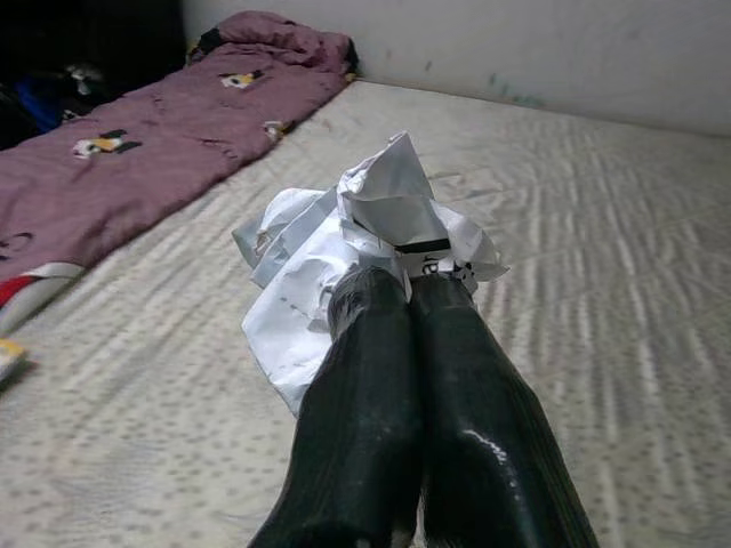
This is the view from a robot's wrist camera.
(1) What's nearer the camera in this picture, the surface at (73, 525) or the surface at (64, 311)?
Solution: Pretty sure it's the surface at (73, 525).
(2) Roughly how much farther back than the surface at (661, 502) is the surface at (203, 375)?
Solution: Something like 84 millimetres.
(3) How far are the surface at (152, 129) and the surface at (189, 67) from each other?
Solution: ~415 millimetres
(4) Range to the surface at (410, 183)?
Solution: Its depth is about 106 millimetres.
